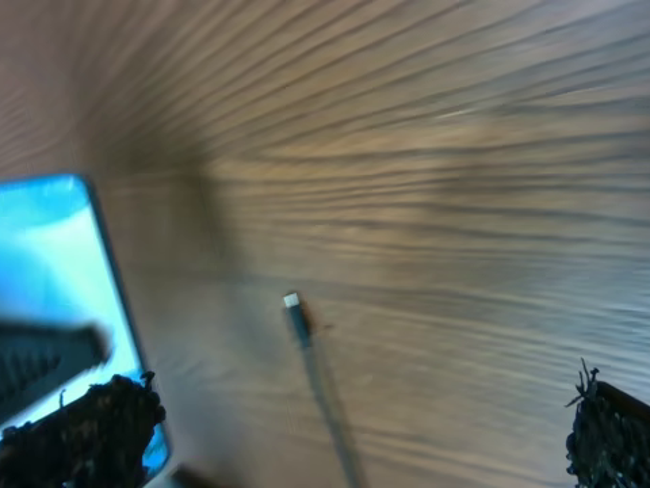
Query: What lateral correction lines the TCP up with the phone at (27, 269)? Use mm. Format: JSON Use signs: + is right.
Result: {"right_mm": -151}
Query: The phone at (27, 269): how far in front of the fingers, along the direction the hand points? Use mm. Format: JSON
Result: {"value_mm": 97}
